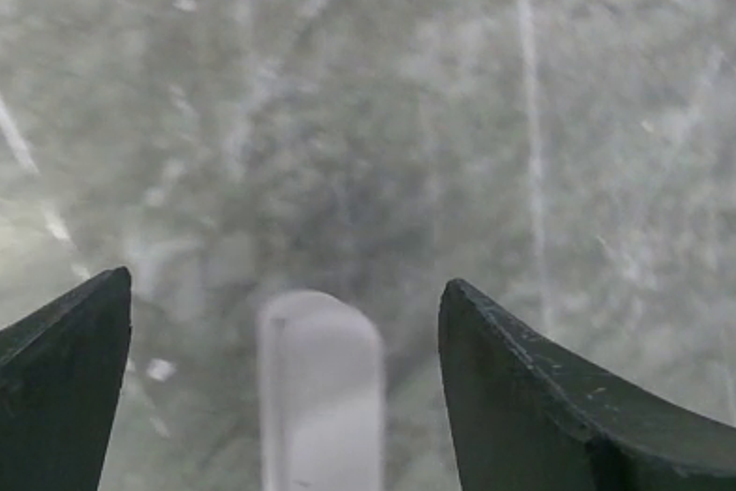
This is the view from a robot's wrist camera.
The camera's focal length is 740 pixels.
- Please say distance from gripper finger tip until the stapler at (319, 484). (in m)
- 0.080 metres.
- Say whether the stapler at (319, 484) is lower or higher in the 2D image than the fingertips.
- Lower.
